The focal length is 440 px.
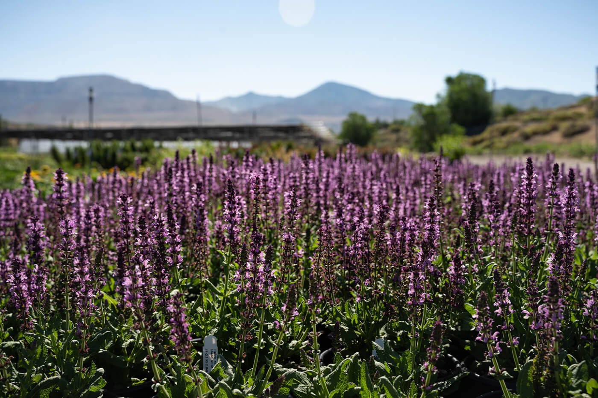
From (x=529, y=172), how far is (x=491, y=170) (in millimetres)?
7853

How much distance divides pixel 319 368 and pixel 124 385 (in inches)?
79.1

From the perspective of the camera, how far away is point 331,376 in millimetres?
3617

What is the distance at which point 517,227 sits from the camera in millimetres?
5531

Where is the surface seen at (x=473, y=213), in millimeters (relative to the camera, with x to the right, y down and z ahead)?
(1800, 155, 4578)

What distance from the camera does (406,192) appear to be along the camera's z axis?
766cm

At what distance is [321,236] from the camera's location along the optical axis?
4203mm

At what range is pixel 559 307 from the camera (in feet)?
10.0

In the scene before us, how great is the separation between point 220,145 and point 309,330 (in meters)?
13.3

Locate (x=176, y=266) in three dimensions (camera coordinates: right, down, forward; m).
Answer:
(-1.19, 0.66, 4.30)

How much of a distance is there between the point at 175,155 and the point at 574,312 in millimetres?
5447

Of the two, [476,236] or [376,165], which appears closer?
[476,236]

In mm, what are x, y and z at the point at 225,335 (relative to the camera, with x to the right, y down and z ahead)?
(-729, 1352, 4379)

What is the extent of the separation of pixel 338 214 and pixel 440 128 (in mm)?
41881

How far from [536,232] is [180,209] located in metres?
4.91

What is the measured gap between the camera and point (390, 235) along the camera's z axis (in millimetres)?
5625

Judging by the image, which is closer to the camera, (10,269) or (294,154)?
(10,269)

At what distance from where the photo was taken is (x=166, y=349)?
362cm

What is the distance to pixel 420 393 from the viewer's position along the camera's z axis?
375cm

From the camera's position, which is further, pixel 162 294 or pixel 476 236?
pixel 476 236

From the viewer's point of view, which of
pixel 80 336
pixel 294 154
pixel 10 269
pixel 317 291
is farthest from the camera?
pixel 294 154

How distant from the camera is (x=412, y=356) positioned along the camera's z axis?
3801mm

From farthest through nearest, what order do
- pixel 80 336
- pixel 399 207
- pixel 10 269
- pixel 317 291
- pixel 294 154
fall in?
pixel 294 154 > pixel 399 207 > pixel 10 269 > pixel 80 336 > pixel 317 291
